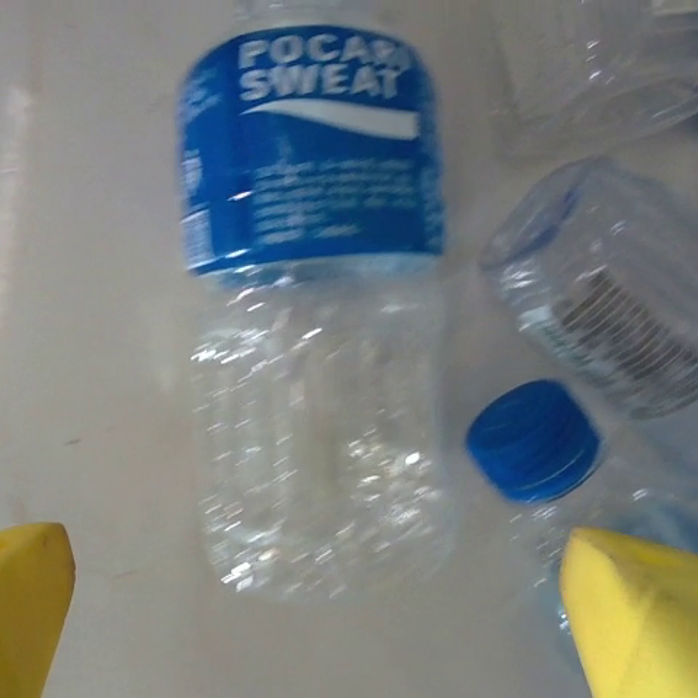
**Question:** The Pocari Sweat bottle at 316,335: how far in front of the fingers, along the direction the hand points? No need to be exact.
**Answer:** The Pocari Sweat bottle at 316,335 is 0.09 metres ahead.

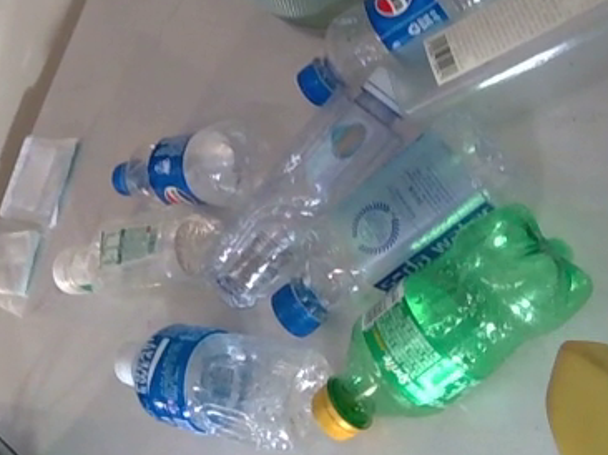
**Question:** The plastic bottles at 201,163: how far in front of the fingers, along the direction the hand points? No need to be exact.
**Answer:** The plastic bottles at 201,163 is 0.34 metres ahead.

